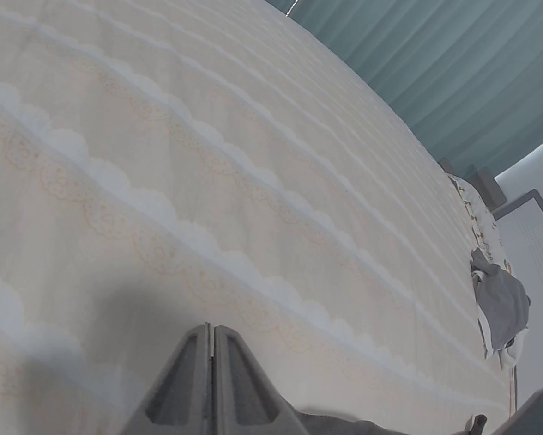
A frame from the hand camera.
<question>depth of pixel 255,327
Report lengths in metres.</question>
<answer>Relative to the camera, pixel 255,327 sits at a depth of 0.118 m.</answer>
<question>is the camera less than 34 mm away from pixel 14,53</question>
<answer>No</answer>
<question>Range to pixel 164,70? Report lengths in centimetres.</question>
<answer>In camera coordinates, pixel 164,70 has a depth of 16.7 cm.</answer>
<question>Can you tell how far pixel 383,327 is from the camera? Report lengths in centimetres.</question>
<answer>The distance between the lens and pixel 383,327 is 19.2 cm.</answer>
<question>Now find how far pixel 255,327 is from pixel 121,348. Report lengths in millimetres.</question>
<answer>The Euclidean distance from pixel 121,348 to pixel 255,327 measures 65 mm.</answer>
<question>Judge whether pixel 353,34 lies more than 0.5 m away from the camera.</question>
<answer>Yes</answer>
